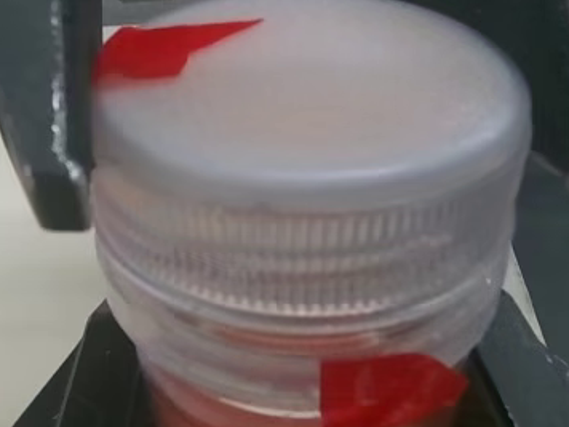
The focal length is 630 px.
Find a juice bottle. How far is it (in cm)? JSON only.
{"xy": [323, 370], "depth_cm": 5.2}
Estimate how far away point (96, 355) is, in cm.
6.5
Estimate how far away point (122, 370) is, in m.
0.063
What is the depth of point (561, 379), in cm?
6.2
